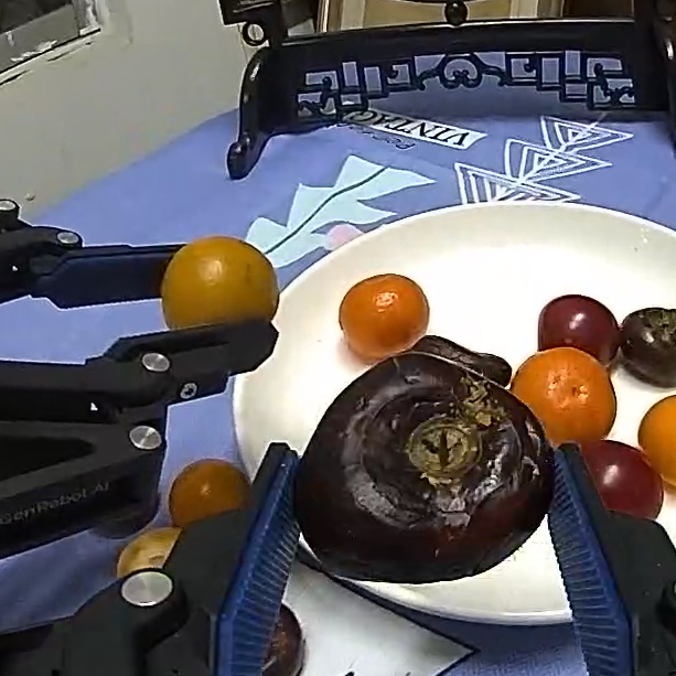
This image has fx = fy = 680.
Consider two statements: the dark chestnut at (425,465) is to the right of the dark red fruit at (578,321), and the dark chestnut is to the left of the dark red fruit at (578,321). Which statement holds, the first claim or the second claim?

the second claim

A shout from the camera bounces off each object. Which of the dark chestnut or the dark red fruit at (578,321) sends its echo back slower?

the dark red fruit

Turn the image a quarter turn counterclockwise. Which of the dark chestnut or the dark red fruit at (578,321) would then be further right?

the dark chestnut

Which side edge of the image does the dark red fruit at (578,321) fail to be nearer to than the dark chestnut, left or right?

left

With one ping from a sonar on the camera, would it pick up the echo off the dark red fruit at (578,321) before the one off the dark chestnut?

no

Scanning the photo from top to bottom, do you reach the dark chestnut after the dark red fruit at (578,321)?

yes

